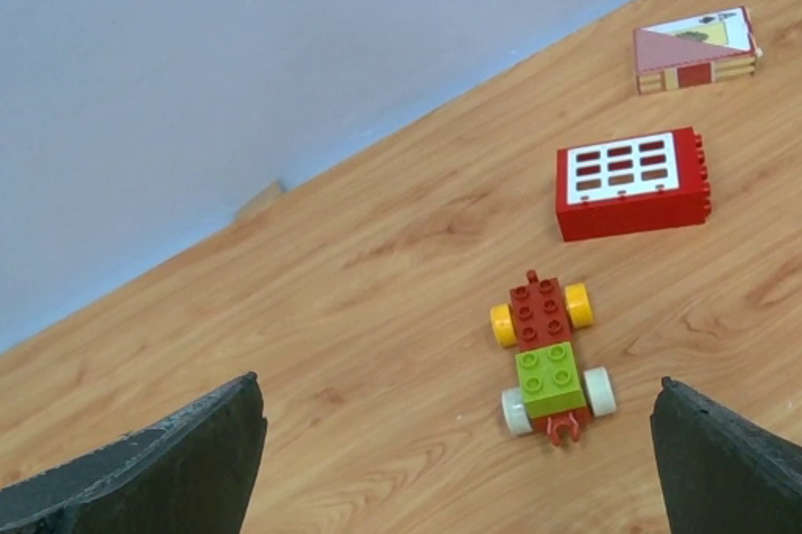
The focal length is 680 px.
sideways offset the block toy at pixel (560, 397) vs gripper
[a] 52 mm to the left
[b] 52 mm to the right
[b]
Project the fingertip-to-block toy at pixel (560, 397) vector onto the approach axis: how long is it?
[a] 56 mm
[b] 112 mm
[b]
